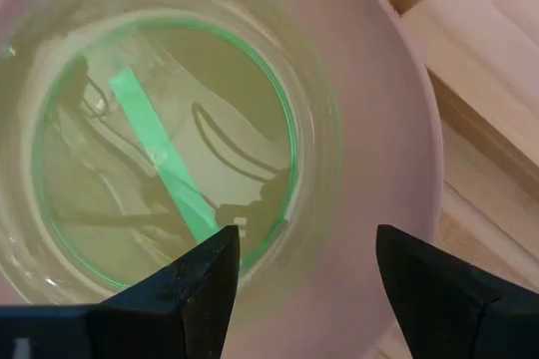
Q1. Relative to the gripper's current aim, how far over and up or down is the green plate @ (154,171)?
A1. left: 7.1 centimeters; up: 0.7 centimeters

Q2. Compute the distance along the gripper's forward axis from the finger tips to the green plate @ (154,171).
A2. 4.9 centimeters

